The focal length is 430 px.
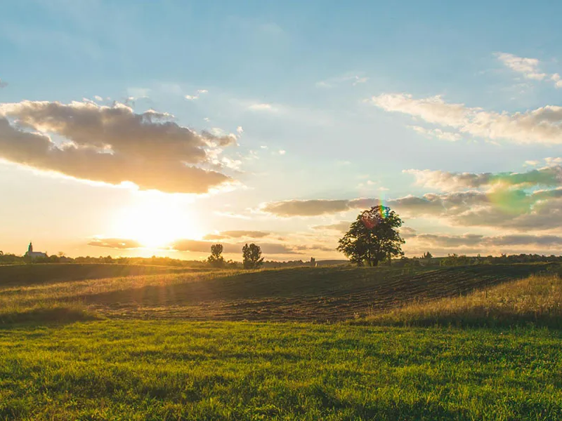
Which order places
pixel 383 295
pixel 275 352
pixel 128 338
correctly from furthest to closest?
pixel 383 295, pixel 128 338, pixel 275 352

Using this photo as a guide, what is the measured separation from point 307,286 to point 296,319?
23407 millimetres

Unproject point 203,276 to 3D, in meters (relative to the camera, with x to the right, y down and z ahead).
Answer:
(-11.16, 9.53, 62.08)

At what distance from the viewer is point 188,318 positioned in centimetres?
2522

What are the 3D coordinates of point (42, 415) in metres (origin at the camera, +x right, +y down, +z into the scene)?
(-4.18, 3.61, 7.66)

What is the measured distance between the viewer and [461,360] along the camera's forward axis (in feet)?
37.3

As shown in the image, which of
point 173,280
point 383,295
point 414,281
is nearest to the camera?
point 383,295

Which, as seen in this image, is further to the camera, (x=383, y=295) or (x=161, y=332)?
(x=383, y=295)

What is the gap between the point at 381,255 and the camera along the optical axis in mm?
69823

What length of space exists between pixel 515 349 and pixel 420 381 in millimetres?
5299

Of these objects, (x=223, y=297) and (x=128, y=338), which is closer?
(x=128, y=338)

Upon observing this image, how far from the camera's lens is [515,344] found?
1329 centimetres

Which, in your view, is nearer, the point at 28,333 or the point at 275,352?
the point at 275,352

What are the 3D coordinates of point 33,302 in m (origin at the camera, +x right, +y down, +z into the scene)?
(-18.80, 7.05, 33.21)

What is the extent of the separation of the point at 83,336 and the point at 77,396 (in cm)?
897

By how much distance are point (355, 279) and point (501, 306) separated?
2871 centimetres

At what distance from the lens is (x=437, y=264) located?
70373 millimetres

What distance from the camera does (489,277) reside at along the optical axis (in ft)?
138

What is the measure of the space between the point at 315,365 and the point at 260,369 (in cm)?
142

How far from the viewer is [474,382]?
362 inches

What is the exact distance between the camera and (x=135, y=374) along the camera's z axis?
32.6 feet

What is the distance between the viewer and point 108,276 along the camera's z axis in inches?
3023

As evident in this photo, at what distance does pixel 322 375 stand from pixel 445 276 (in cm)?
3915
